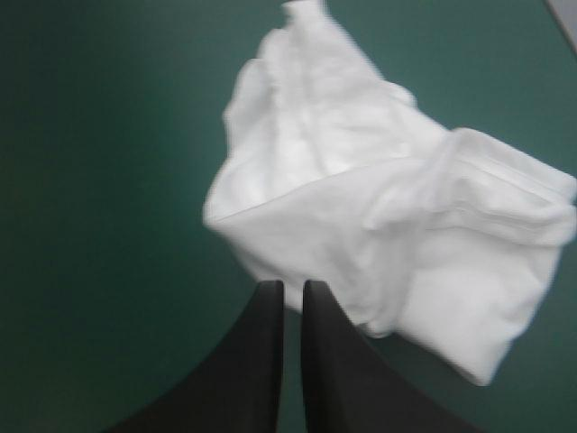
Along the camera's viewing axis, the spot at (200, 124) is 35.0 cm out.
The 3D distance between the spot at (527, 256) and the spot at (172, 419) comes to 26.2 cm.
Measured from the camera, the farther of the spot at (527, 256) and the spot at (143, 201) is the spot at (143, 201).
